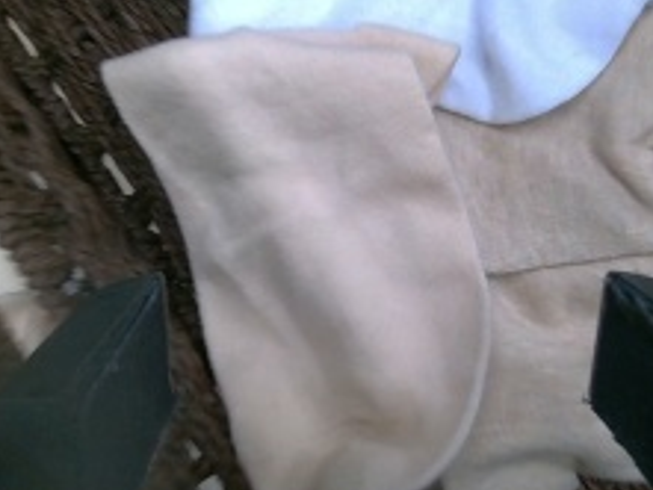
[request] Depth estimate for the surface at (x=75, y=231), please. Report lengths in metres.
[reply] 0.151
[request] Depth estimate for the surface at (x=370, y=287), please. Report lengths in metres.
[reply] 0.162
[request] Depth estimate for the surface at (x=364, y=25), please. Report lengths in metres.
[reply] 0.176
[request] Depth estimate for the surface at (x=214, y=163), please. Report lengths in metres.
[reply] 0.171
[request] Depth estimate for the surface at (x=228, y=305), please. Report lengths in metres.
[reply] 0.174
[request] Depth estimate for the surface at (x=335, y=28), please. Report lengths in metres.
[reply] 0.176
